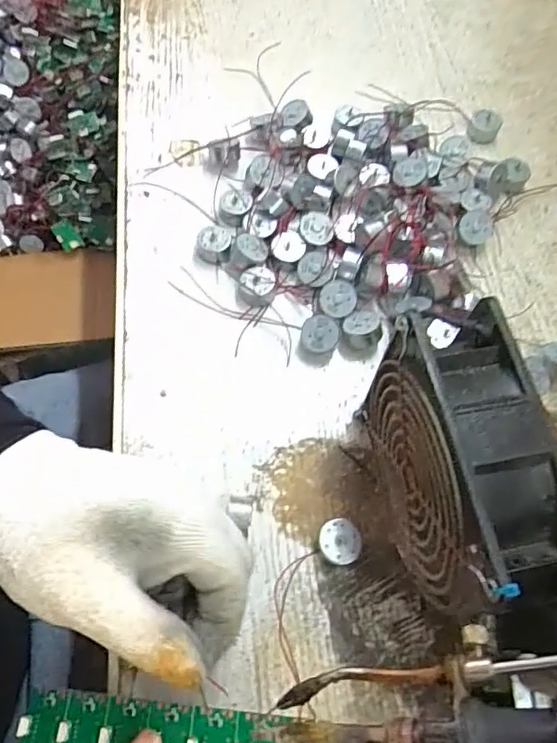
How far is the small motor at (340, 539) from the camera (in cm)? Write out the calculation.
Opposite edges: (339, 517), (339, 566)
Real size ≈ 2.7 cm
Size in pixels = 566 − 517 = 49 px
Focal length ≈ 530 px
Depth = focal length × real size / size in pixels = 530 × 2.7 / 49 = 29.2 cm
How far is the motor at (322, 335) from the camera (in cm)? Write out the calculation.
Opposite edges: (319, 314), (319, 355)
Real size ≈ 2.6 cm
Size in pixels = 355 − 314 = 41 px
Depth = focal length × real size / size in pixels = 530 × 2.6 / 41 = 33.6 cm
